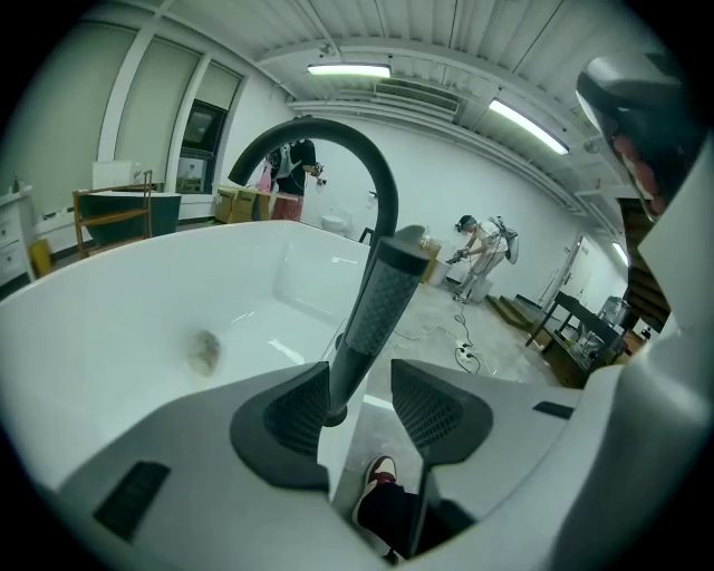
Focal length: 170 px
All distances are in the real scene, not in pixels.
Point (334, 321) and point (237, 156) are 122.8 inches apart.
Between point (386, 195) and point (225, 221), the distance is 115.2 inches.
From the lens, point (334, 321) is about 38.2 inches away.
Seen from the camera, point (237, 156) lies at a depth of 78.8 inches.
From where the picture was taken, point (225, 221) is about 82.2 inches away.
